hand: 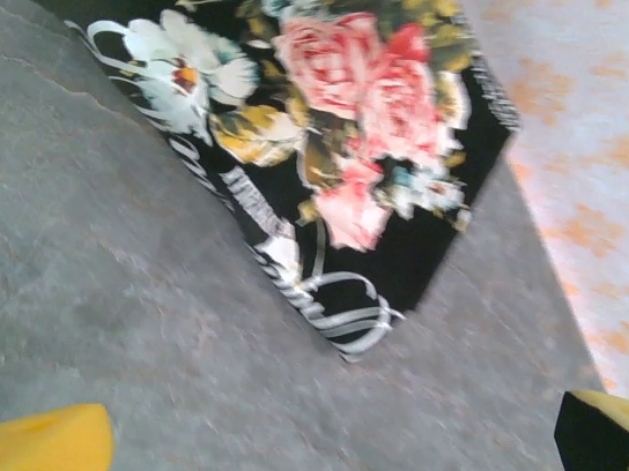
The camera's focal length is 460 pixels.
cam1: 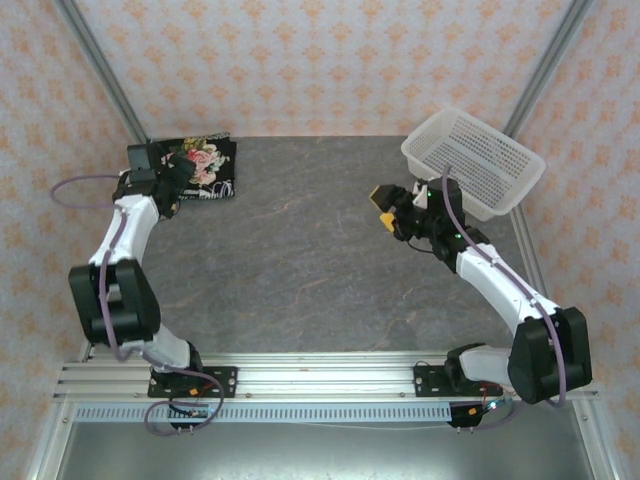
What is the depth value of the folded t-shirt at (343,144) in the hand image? 249 millimeters
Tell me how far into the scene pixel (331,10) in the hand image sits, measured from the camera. 257 millimeters
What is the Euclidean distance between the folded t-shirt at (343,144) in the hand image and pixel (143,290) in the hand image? 129 millimeters
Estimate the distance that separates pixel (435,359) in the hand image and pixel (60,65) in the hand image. 301 millimeters
